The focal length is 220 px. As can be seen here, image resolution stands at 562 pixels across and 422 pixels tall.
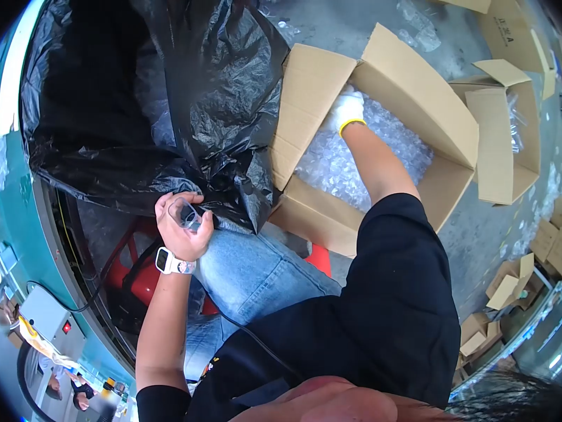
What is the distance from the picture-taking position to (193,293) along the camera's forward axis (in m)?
0.71

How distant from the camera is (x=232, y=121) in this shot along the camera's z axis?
1.360ft

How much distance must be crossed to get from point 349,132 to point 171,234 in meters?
0.40

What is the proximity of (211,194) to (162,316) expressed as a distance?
0.804ft

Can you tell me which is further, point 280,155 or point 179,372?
point 280,155

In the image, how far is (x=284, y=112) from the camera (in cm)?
46.2

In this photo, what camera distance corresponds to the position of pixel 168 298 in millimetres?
308

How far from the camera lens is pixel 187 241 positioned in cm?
32.2

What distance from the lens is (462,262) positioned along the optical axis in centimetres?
117.7

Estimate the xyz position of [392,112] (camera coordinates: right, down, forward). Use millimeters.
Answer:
(356, -318, 580)

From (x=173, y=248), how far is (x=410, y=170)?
76.6 cm

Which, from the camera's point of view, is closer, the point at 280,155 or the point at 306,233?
the point at 280,155

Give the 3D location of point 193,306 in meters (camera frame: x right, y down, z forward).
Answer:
(-0.315, 0.339, 0.673)

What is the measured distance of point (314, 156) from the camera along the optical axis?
0.66m

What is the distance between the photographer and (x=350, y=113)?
18.45 inches

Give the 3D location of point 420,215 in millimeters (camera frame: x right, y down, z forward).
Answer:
(195, 6, 258)

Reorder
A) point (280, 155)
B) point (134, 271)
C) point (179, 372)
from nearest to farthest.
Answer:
point (179, 372), point (280, 155), point (134, 271)

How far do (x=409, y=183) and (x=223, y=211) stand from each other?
31.6cm

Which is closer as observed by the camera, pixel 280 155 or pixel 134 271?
pixel 280 155

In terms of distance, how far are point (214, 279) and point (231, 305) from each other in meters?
0.07

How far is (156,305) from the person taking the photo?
299 mm

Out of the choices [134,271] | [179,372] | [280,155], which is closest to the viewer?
[179,372]

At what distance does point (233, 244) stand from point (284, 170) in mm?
202
